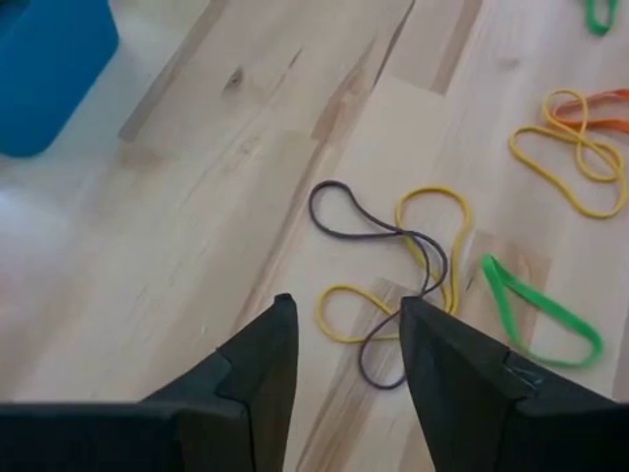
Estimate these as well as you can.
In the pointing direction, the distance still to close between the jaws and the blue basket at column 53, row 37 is 149 mm.
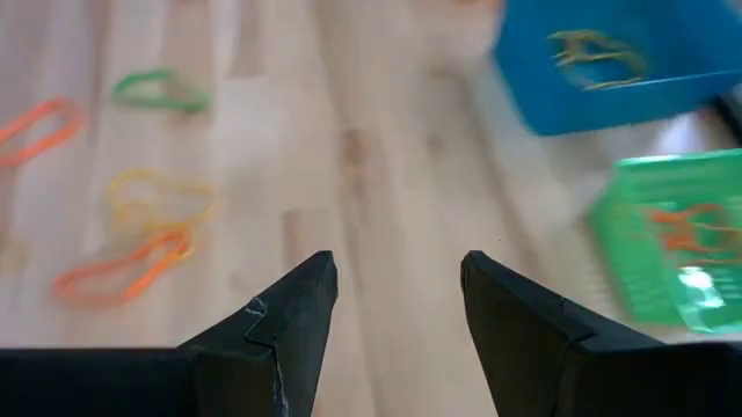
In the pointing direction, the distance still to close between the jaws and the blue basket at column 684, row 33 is 283 mm.
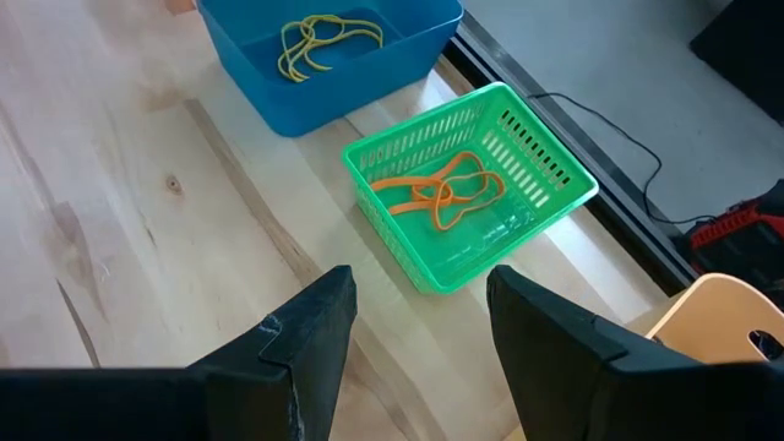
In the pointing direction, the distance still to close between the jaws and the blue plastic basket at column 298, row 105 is 198 mm.
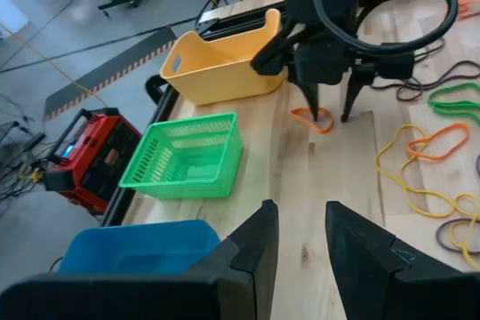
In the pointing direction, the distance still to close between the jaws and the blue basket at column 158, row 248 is 198 mm.
